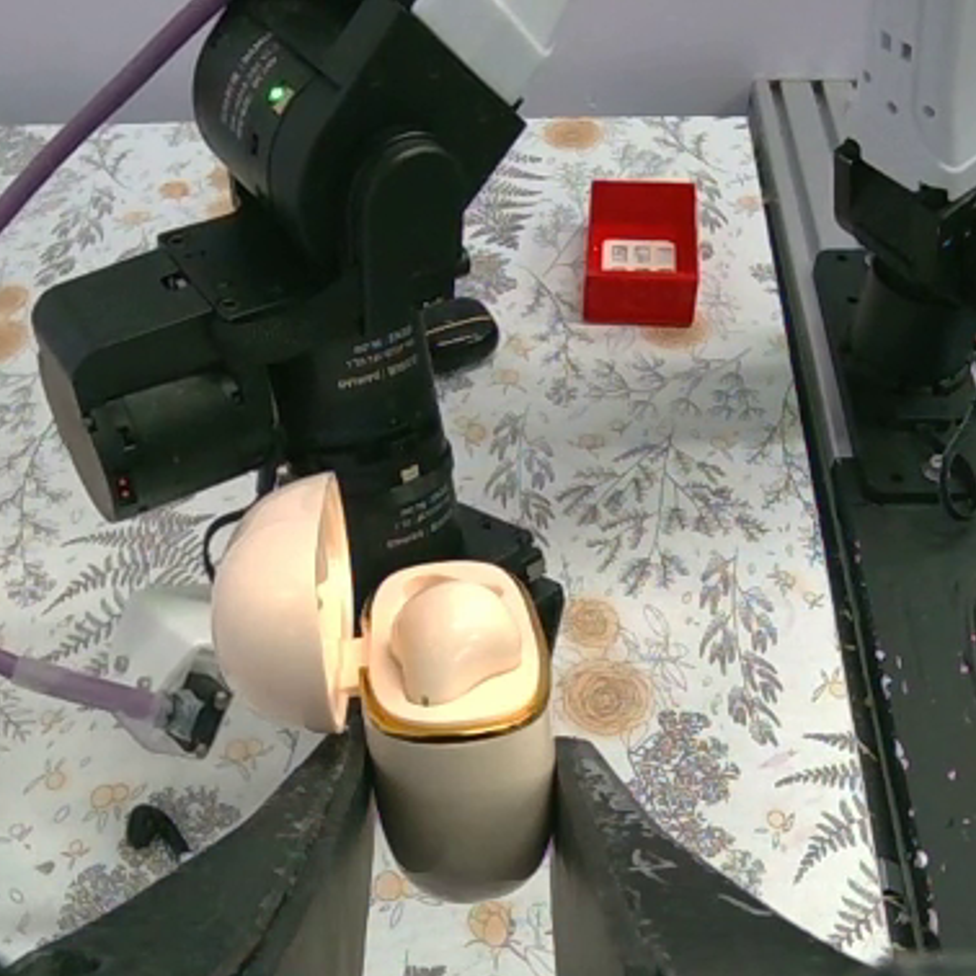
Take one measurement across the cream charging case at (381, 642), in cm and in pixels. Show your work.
Real size ≈ 4.8 cm
Endpoints: (256, 509), (548, 819)
Apparent size = √((548 − 256)² + (819 − 509)²) = 426 px
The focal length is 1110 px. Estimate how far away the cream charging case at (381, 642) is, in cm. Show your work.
Depth = focal length × real size / apparent size = 1110 × 4.8 / 426 = 12.5 cm
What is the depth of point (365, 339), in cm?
32.9
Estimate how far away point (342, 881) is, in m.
0.09
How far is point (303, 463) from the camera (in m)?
0.37
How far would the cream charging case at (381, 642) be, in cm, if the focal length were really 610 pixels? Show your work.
Depth = focal length × real size / apparent size = 610 × 4.8 / 426 = 6.9 cm
